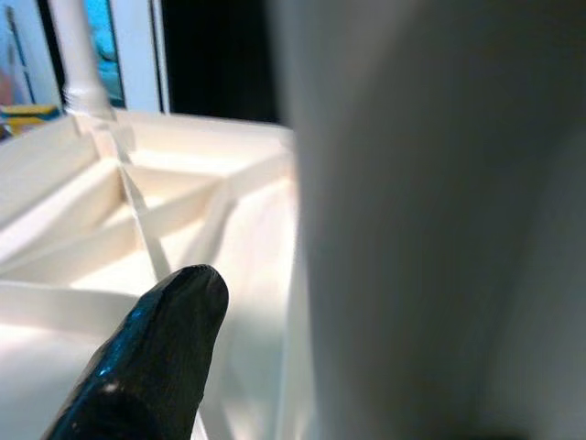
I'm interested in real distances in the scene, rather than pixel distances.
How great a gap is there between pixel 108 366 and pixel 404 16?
0.365 feet

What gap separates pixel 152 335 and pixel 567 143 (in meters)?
0.10

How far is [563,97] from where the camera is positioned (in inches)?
3.44

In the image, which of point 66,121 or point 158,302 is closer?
point 158,302

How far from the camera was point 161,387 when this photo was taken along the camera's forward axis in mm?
67

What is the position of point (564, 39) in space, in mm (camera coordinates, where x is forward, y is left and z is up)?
(86, -63, 41)

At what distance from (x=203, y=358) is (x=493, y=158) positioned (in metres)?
0.10

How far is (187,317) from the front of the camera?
0.08 metres

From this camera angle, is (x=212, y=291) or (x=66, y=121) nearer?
(x=212, y=291)

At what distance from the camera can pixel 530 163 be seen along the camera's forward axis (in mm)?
93

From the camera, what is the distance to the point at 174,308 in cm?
7.0

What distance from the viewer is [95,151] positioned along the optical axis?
369 millimetres

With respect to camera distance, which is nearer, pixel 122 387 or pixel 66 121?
pixel 122 387

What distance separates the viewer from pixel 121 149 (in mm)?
386

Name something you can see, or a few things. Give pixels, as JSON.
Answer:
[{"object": "leg", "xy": [439, 229]}]

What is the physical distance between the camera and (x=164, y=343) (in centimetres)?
6.8

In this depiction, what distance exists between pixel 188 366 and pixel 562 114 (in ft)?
0.34

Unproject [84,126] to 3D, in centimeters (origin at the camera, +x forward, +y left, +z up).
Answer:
(39.3, 22.1, 9.4)
